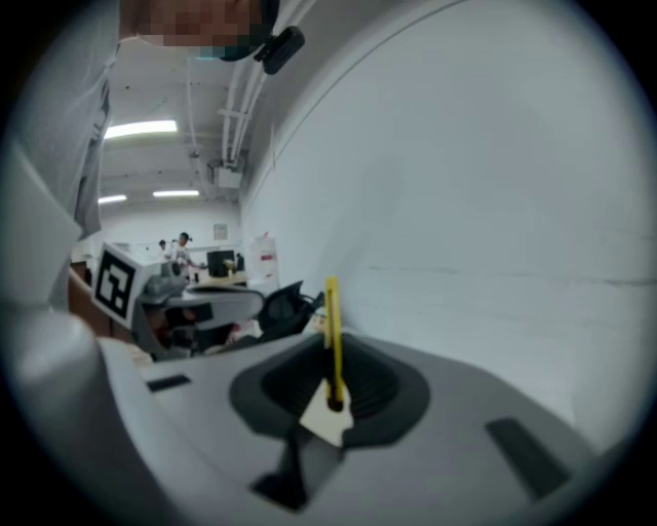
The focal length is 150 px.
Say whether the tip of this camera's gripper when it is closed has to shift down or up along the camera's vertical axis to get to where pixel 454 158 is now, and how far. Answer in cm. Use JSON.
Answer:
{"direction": "up", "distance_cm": 32.8}

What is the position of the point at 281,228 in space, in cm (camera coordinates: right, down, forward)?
(-44.2, -28.2, 133.9)

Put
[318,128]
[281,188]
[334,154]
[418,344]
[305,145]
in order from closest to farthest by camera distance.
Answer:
[418,344] < [334,154] < [318,128] < [305,145] < [281,188]

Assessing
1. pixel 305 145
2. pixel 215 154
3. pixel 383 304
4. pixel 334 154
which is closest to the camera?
pixel 383 304

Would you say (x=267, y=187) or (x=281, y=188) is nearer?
(x=281, y=188)

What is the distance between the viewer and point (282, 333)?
50.4 cm

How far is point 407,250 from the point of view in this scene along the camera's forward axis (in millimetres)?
458

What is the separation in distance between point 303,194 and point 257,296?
0.942 m

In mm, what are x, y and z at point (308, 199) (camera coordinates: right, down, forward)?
(-140, -374, 920)

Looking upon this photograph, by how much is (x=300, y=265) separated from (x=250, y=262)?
0.741 metres

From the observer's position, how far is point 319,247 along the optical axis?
0.862 m

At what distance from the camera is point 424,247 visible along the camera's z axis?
0.412 m

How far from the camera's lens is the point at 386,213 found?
505 mm

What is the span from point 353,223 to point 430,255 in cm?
33.3

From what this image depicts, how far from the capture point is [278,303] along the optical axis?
604 mm

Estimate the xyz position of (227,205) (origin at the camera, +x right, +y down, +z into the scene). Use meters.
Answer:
(-3.421, -1.783, 4.397)

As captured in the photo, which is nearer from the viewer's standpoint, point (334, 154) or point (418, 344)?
point (418, 344)

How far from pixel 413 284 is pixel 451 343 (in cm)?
21.6

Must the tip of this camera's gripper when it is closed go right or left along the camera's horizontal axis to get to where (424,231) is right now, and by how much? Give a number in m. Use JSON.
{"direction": "right", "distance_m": 0.281}

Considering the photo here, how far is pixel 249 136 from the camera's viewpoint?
85.27 inches

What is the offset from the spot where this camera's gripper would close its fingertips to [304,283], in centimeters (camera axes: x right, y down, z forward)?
(-17.7, 10.8, 94.7)

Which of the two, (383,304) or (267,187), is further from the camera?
(267,187)

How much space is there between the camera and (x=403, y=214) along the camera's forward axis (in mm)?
454

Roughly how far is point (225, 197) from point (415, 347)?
18.924 ft

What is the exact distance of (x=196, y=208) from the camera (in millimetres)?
3845

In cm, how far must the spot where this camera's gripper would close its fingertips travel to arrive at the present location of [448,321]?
44.3

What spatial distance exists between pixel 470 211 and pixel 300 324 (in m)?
0.672
